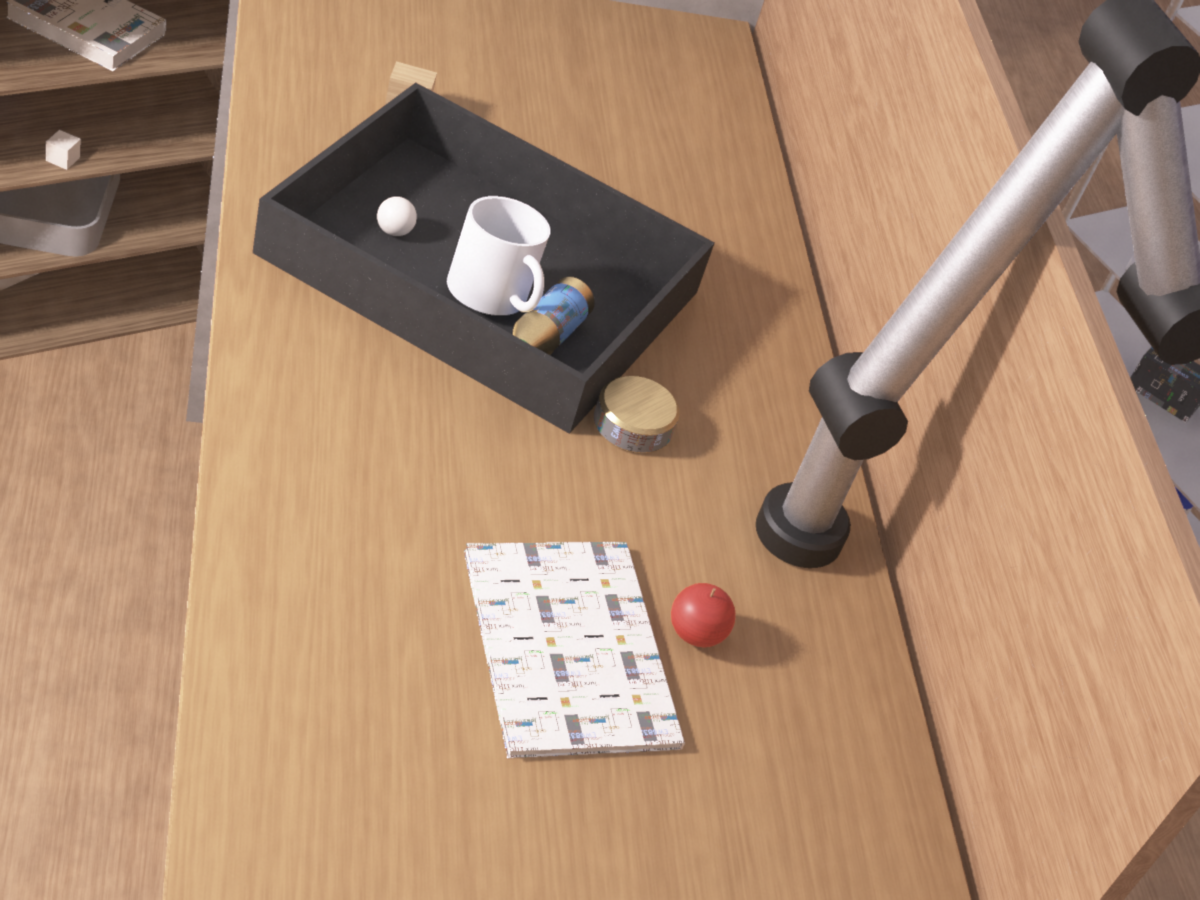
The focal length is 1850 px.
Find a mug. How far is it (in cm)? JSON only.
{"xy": [496, 262], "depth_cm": 192.2}
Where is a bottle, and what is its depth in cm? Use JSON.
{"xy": [556, 315], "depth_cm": 193.9}
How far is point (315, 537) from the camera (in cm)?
171.9
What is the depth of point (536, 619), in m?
1.698
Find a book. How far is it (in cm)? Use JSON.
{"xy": [570, 649], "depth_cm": 168.3}
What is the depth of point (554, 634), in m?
1.691
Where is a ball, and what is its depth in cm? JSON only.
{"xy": [396, 216], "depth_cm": 201.3}
